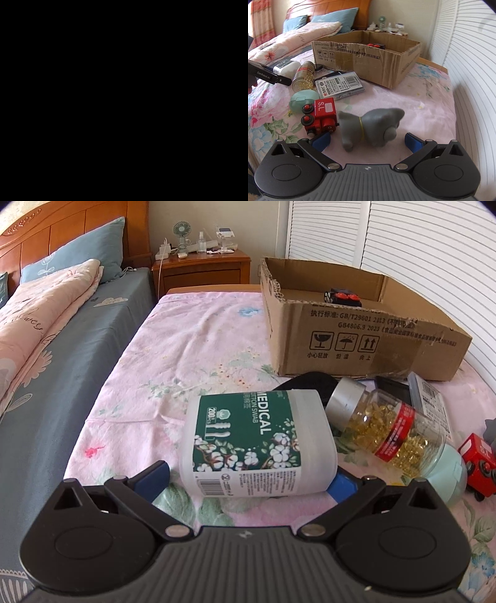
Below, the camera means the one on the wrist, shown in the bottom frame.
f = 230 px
The nightstand seen at (202, 266): more than 37 centimetres from the lens or not? Write 1 for yes and 0 for no. 1
Relative to the camera, is the pink floral bedsheet seen at (198, 346) nearer than the white cotton swab tub seen at (257, 445)? Write 1 for yes and 0 for no. 0
which is nearer, the point at (116, 442) or the capsule bottle seen at (387, 430) the capsule bottle seen at (387, 430)
What distance separates the point at (369, 507) from the camera? about 7.3 centimetres
I want to know how far the point at (411, 414) is from the capsule bottle seen at (387, 430). about 2.1 centimetres
